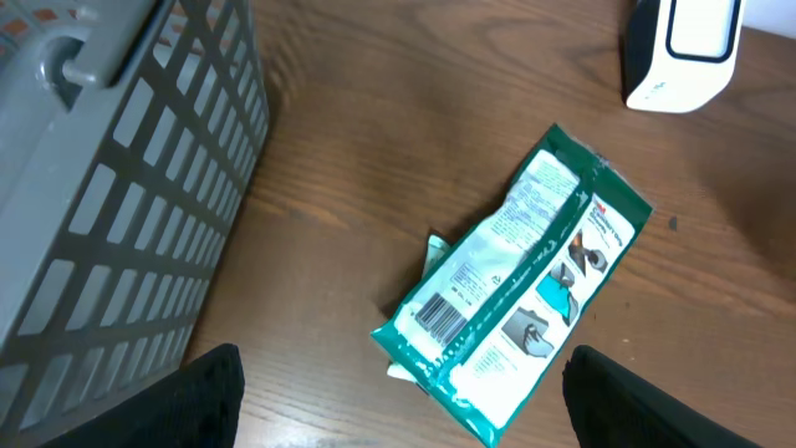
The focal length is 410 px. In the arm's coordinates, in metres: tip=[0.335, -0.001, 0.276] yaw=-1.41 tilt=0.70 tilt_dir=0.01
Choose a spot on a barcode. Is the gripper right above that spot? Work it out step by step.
Barcode: pixel (438, 314)
Where the gripper would land: (359, 331)
Error right in the picture ≈ 0.064 m
Error up in the picture ≈ 0.016 m
Picture right, in the arm's axes = (cos(yaw), sin(yaw)) = (cos(-1.41), sin(-1.41)) = (0.160, -0.987)
Picture up, in the arm's axes = (-sin(yaw), cos(yaw)) = (0.987, 0.160)
Move = error right × picture right + error up × picture up = 0.064 × (0.160, -0.987) + 0.016 × (0.987, 0.160) = (0.026, -0.061) m
New position = tip + move = (0.335, -0.001) + (0.026, -0.061) = (0.361, -0.062) m
Length of the move = √(0.026² + (-0.061)²) = 0.066 m
Lined up (within 0.02 m)? 0.066 ≥ 0.02, so no
